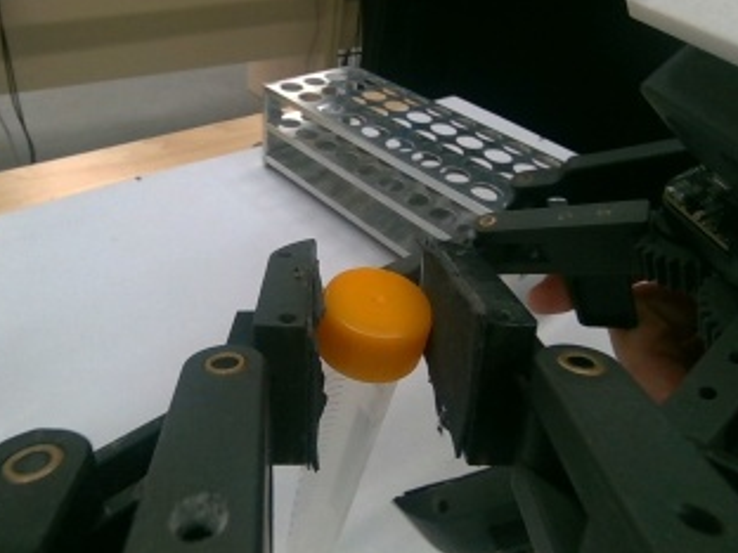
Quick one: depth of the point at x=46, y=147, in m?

It's roughly 1.710 meters from the lens.

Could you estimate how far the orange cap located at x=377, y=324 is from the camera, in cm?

It's 9.2 centimeters away.

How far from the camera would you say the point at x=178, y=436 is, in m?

It's 0.057 meters away.

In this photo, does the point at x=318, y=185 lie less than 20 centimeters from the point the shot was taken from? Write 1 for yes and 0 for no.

0

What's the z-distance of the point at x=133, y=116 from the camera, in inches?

Maybe 78.0 inches.

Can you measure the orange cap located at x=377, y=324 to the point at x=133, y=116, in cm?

Around 221.4 centimeters.

